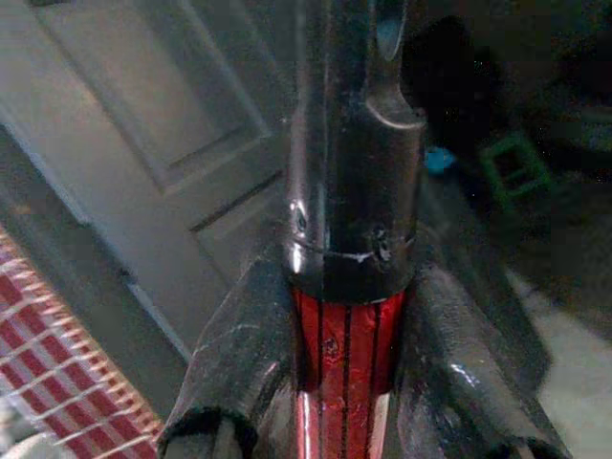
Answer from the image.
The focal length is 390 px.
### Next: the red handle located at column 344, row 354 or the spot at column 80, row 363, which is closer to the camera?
red handle located at column 344, row 354

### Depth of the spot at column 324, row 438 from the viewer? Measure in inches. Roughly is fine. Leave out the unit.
3

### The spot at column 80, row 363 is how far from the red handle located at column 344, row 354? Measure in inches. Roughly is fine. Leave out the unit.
23

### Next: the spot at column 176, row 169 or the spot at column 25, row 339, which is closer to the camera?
spot at column 25, row 339

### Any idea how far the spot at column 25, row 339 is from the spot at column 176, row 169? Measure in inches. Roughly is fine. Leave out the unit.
13

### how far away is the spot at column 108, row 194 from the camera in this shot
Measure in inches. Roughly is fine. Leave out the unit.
25

